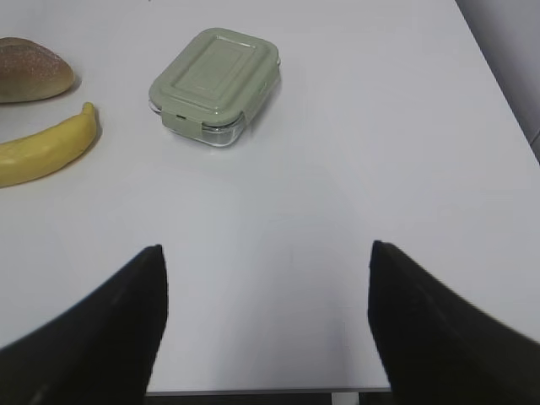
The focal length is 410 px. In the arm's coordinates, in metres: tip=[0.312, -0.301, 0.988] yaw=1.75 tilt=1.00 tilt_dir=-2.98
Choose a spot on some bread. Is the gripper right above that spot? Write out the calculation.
Bread: at (30, 70)
Going straight down, the gripper lands at: (256, 386)
Gap right in the picture ≈ -0.242 m
Gap up in the picture ≈ 0.308 m
Picture right, in the arm's axes = (cos(yaw), sin(yaw)) = (cos(1.75), sin(1.75)) = (-0.178, 0.984)
Picture up, in the arm's axes = (-sin(yaw), cos(yaw)) = (-0.984, -0.178)
Move = gap right × picture right + gap up × picture up = -0.242 × (-0.178, 0.984) + 0.308 × (-0.984, -0.178) = (-0.260, -0.293) m
Goal = tip + move = (0.312, -0.301) + (-0.260, -0.293) = (0.052, -0.594) m
Length of the move = √((-0.260)² + (-0.293)²) = 0.392 m
Lined up (within 0.02 m)? 0.392 ≥ 0.02, so no
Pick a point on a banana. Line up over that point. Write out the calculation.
Banana: at (41, 148)
Going straight down, the gripper lands at: (256, 386)
Gap right in the picture ≈ -0.206 m
Gap up in the picture ≈ 0.208 m
Picture right, in the arm's axes = (cos(yaw), sin(yaw)) = (cos(1.75), sin(1.75)) = (-0.178, 0.984)
Picture up, in the arm's axes = (-sin(yaw), cos(yaw)) = (-0.984, -0.178)
Move = gap right × picture right + gap up × picture up = -0.206 × (-0.178, 0.984) + 0.208 × (-0.984, -0.178) = (-0.168, -0.240) m
Goal = tip + move = (0.312, -0.301) + (-0.168, -0.240) = (0.144, -0.541) m
Length of the move = √((-0.168)² + (-0.240)²) = 0.293 m
Already lined up (within 0.02 m)? 0.293 ≥ 0.02, so no
